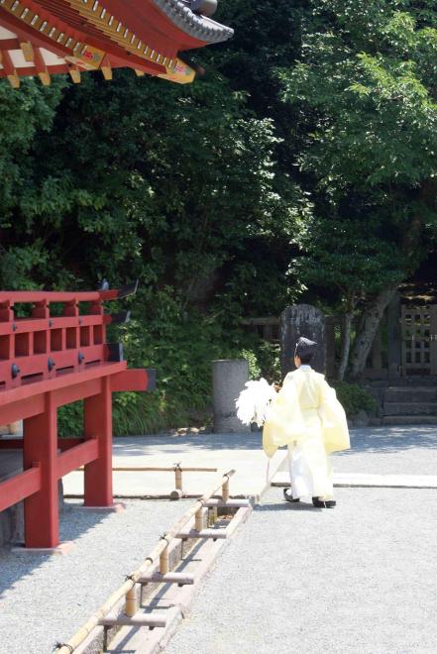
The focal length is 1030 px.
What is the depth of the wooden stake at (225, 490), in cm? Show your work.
Edges: (225, 473), (225, 503)
True span ≈ 26.4 cm
Span in the image = 503 - 473 = 30 px
Depth = focal length · true span / span in the image = 1030 · 26.4 / 30 = 906.4 cm
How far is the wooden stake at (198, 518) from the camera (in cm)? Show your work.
Edges: (199, 508), (198, 531)
True span ≈ 17.9 cm
Span in the image = √((199 - 198)² + (531 - 508)²) = 23 px
Depth = focal length · true span / span in the image = 1030 · 17.9 / 23 = 801.6 cm
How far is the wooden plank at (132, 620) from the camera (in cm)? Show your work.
Edges: (98, 620), (166, 621)
True span ≈ 35.1 cm
Span in the image = √((166 - 98)² + (621 - 620)²) = 68 px
Depth = focal length · true span / span in the image = 1030 · 35.1 / 68 = 531.7 cm
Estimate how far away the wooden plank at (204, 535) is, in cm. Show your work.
Edges: (176, 534), (227, 535)
True span ≈ 37.8 cm
Span in the image = √((227 - 176)² + (535 - 534)²) = 51 px
Depth = focal length · true span / span in the image = 1030 · 37.8 / 51 = 763.4 cm
